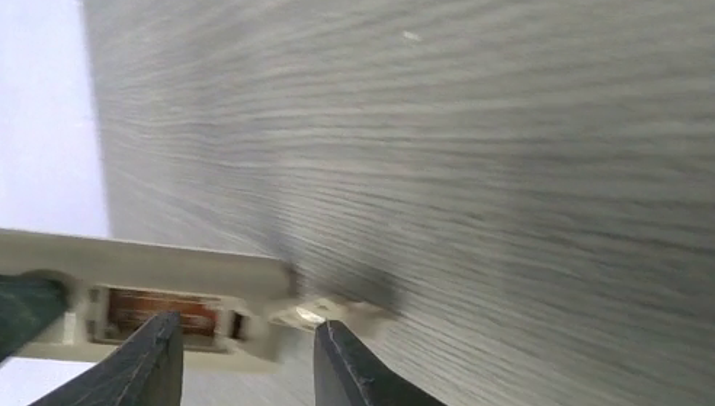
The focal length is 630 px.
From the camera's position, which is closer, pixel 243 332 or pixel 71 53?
pixel 243 332

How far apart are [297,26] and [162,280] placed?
0.103m

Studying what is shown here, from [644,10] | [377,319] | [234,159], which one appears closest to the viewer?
[644,10]

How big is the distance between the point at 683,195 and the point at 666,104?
0.016m

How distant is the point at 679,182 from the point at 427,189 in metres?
0.068

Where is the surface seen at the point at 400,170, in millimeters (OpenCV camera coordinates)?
(11, -9, 183)

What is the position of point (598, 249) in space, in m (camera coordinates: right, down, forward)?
(0.046, 0.010, 0.131)

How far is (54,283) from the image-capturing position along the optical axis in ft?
0.690

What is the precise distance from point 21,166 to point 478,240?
0.622 m

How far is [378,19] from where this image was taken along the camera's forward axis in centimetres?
18.5

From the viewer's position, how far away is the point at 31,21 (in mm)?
627

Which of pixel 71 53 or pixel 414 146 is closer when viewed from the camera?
pixel 414 146

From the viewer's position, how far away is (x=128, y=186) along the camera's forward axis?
1.675ft

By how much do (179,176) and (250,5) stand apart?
15.0 centimetres

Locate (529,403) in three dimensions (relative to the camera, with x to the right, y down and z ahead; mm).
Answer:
(40, 47, 151)

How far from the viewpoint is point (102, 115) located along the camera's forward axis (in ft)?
1.881

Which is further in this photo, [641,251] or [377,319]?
[377,319]

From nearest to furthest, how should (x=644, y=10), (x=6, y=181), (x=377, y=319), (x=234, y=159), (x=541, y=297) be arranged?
(x=644, y=10) → (x=541, y=297) → (x=377, y=319) → (x=234, y=159) → (x=6, y=181)

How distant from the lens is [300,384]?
25.9cm

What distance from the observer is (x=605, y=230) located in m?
0.130

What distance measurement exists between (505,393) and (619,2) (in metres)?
0.089

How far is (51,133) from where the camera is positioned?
650mm

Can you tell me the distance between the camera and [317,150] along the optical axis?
225 millimetres
